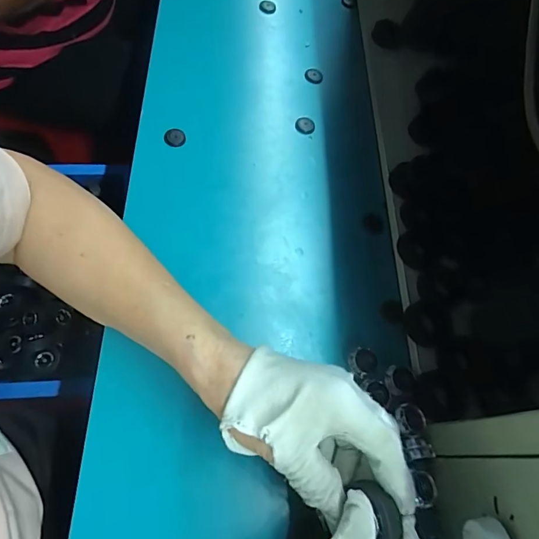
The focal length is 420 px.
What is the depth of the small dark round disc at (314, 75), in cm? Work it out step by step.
Edges: (304, 76), (323, 76)
Real size ≈ 2.2 cm
Size in the image = 323 − 304 = 19 px
Distance = focal length × real size ÷ size in the image = 420 × 2.2 ÷ 19 = 48.6 cm
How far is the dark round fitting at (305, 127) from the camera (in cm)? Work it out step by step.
Edges: (294, 125), (315, 125)
Real size ≈ 2.2 cm
Size in the image = 315 − 294 = 21 px
Distance = focal length × real size ÷ size in the image = 420 × 2.2 ÷ 21 = 44.0 cm
